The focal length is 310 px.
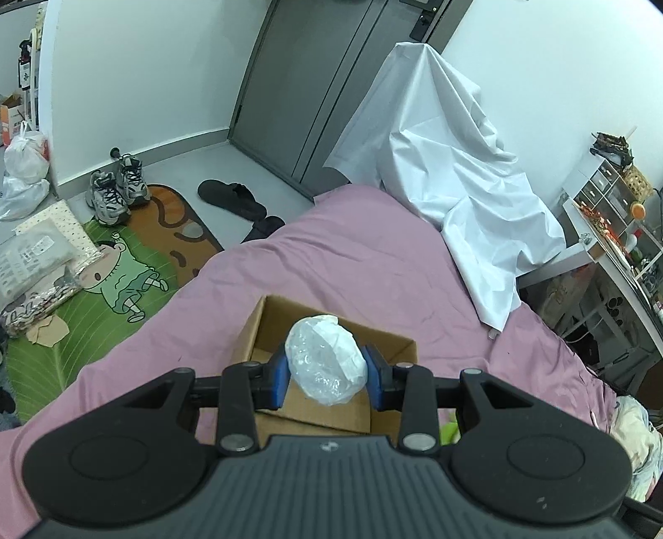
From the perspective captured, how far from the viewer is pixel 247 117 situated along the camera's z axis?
1.318 meters

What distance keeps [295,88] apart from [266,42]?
287 millimetres

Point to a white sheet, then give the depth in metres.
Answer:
(449, 182), 0.682 metres

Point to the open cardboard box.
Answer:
[395, 345]

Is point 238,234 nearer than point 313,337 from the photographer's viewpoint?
No

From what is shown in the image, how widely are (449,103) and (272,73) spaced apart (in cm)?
86.4

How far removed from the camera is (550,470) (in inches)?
1.60

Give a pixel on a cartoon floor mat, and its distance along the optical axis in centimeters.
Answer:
[123, 286], 72.0 centimeters

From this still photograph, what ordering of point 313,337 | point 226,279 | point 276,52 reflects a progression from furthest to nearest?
point 276,52 > point 226,279 > point 313,337

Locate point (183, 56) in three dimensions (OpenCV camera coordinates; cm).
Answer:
(-54.6, -79.8, 86.4)

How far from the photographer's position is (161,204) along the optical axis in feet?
3.190

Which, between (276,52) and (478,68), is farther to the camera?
(276,52)

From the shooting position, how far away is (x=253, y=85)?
121.9cm

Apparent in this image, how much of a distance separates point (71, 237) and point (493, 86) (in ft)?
4.555

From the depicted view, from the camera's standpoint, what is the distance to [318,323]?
0.133 m

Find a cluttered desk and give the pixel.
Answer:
[616,249]

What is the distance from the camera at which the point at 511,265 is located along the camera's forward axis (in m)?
0.660

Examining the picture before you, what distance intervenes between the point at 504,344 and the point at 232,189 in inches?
38.56

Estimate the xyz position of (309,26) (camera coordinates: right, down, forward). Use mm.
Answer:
(-85, -965, 960)

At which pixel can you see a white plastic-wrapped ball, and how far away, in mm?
(326, 360), 125 mm

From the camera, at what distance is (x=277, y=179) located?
1.350 metres

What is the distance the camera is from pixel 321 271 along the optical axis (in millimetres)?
423
